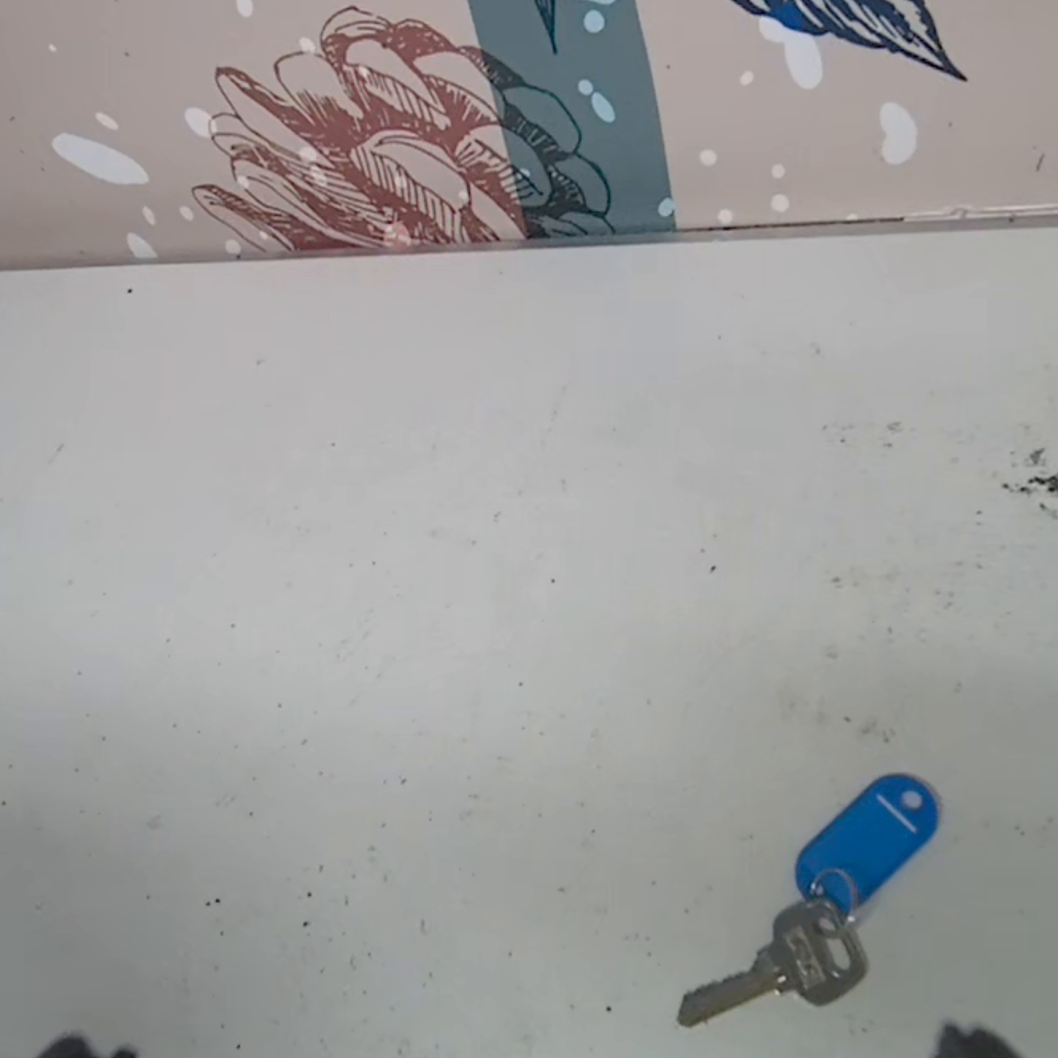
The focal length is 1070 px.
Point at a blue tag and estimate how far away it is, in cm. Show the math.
Position in the image: (885, 823)
Edge pixels: (812, 897), (927, 785)
Size in the image = sqrt((927 - 812)^2 + (897 - 785)^2) = 161 px
Actual size: about 4.8 cm
Distance = focal length * actual size / size in the image = 1070 * 4.8 / 161 = 31.9 cm
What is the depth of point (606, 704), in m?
0.38
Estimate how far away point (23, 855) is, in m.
0.40
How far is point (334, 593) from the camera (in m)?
0.45
